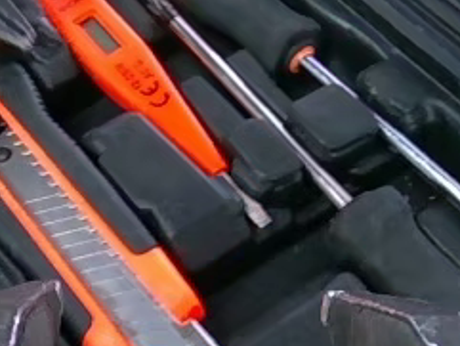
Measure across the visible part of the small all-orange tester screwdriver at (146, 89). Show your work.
Actual size ≈ 1.6 cm
Endpoints: (125, 108), (167, 72)
Size in the image = √((167 − 125)² + (108 − 72)²) = 55 px
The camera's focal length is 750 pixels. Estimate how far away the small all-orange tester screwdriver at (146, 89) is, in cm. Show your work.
Depth = focal length × actual size / size in the image = 750 × 1.6 / 55 = 21.8 cm
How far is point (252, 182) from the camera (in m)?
0.195
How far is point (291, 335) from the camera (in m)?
0.174
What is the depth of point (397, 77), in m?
0.202
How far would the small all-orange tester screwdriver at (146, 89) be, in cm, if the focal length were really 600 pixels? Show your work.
Depth = focal length × actual size / size in the image = 600 × 1.6 / 55 = 17.5 cm
